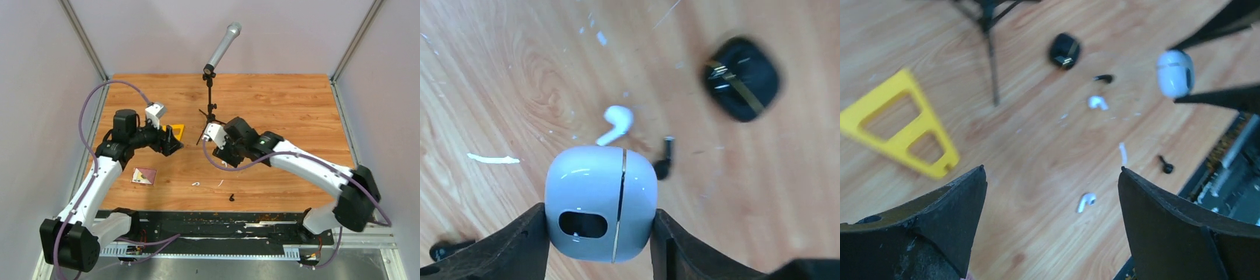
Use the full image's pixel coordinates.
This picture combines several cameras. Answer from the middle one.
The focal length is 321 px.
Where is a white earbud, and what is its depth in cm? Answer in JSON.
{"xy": [615, 123], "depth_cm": 21.3}
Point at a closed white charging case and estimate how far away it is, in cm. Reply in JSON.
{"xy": [600, 203], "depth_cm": 11.5}
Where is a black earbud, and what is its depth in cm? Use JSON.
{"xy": [663, 167], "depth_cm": 23.5}
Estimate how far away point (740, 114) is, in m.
0.212
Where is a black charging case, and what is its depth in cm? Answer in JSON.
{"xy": [741, 68], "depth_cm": 20.0}
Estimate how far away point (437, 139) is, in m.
0.208
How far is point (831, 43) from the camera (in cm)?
22.6
